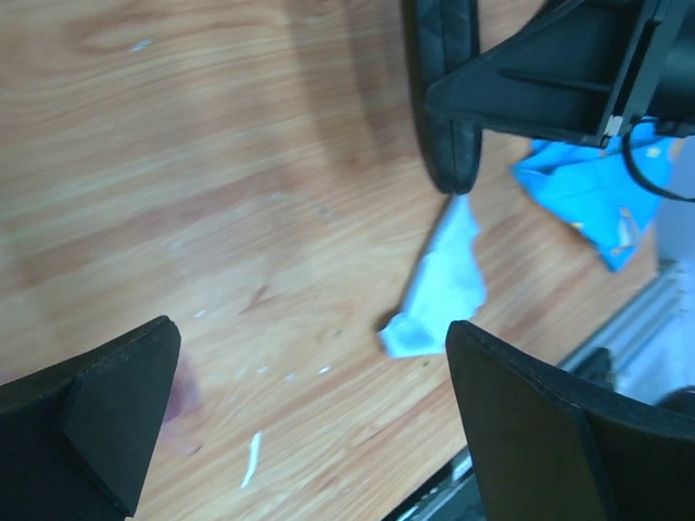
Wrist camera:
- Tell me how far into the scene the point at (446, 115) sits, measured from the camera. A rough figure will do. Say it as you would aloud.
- two hundred thirty-four millimetres
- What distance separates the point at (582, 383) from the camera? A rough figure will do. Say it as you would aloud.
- ninety-seven millimetres
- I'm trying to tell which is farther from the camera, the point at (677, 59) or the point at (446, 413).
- the point at (446, 413)
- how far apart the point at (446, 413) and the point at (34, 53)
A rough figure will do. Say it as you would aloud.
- three hundred sixty-five millimetres
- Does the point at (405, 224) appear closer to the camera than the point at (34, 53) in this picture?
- nope
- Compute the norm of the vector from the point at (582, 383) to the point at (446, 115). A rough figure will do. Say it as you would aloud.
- one hundred sixty-seven millimetres
